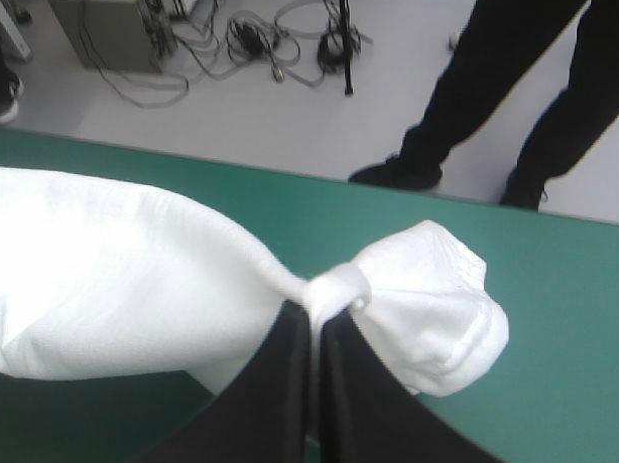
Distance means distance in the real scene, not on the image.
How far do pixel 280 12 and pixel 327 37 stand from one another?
0.32m

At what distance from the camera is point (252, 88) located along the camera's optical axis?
1.87 metres

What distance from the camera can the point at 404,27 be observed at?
79.65 inches

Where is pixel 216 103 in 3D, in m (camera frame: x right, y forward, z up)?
(-0.347, 1.834, 0.479)

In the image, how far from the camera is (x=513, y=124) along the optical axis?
63.52 inches

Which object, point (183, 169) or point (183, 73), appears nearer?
point (183, 169)

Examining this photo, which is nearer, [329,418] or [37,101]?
[329,418]

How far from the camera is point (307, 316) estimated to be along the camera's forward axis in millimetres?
108

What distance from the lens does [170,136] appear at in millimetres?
1752

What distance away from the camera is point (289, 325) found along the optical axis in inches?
4.07

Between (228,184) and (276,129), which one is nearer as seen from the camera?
(228,184)

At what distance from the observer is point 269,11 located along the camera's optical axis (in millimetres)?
2168

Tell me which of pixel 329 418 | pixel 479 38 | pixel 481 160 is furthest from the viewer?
pixel 481 160

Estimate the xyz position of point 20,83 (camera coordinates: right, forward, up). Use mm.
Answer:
(-1128, 1931, 582)

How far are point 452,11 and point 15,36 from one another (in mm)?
1802

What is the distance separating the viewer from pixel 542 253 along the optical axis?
0.47 metres

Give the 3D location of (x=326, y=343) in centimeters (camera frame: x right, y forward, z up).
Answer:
(0.3, 9.7, -2.1)

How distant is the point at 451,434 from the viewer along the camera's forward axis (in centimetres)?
7.0

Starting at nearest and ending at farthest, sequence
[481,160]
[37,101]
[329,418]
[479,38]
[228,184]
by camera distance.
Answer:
[329,418] < [228,184] < [479,38] < [481,160] < [37,101]

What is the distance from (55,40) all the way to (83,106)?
19.41 inches

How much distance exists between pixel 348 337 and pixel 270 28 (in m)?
2.16

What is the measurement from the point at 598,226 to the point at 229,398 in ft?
1.64

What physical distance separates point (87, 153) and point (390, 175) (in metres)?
0.99
